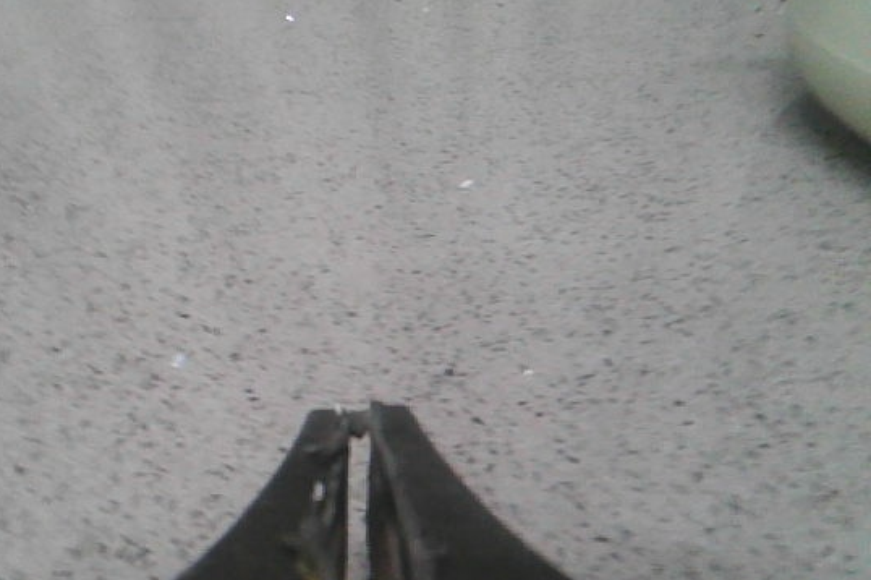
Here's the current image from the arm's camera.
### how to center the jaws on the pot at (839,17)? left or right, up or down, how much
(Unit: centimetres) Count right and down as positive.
(15.2, -5.9)

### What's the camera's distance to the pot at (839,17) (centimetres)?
24.8

